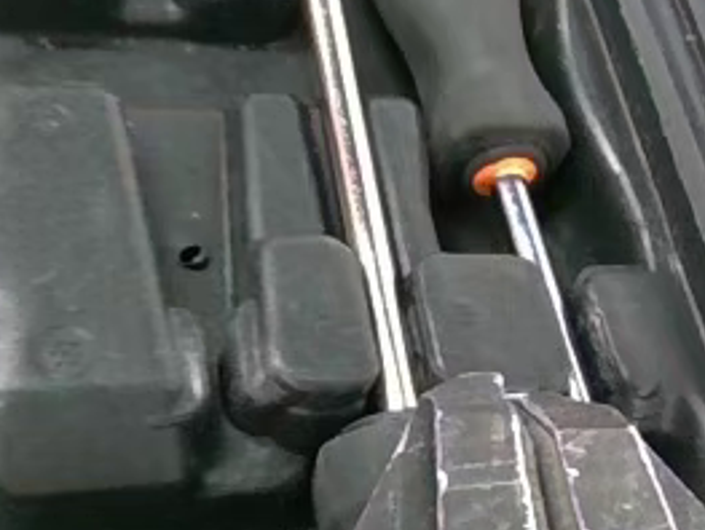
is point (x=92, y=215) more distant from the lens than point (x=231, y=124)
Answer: No.
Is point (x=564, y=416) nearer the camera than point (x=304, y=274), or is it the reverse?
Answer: In this photo, of point (x=564, y=416) and point (x=304, y=274), the one closer to the camera is point (x=564, y=416).
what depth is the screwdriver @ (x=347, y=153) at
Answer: The screwdriver @ (x=347, y=153) lies at roughly 13.5 centimetres from the camera.
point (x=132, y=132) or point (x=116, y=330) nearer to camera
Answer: Of point (x=132, y=132) and point (x=116, y=330), the lower depth value goes to point (x=116, y=330).
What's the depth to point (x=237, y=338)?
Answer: Point (x=237, y=338) is at a depth of 11.4 centimetres.
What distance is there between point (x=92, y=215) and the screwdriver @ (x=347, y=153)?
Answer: The direct distance between point (x=92, y=215) and the screwdriver @ (x=347, y=153) works out to 3.4 centimetres.
